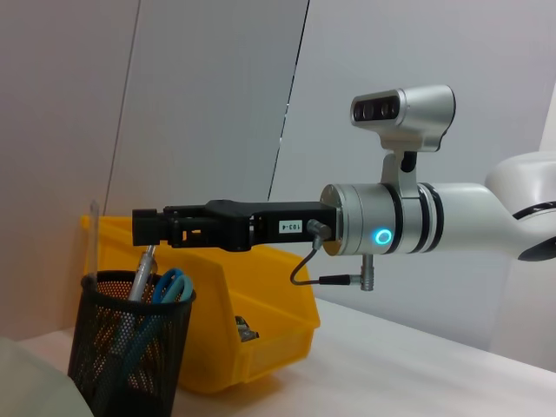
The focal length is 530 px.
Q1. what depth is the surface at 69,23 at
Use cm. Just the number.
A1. 47.2

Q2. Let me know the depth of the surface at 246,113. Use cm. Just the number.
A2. 77.9

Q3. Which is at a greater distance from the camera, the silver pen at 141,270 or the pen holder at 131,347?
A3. silver pen

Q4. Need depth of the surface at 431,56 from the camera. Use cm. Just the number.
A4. 82.1

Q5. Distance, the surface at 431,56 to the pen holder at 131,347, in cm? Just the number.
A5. 66.2

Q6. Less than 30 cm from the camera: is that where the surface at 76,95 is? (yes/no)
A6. no

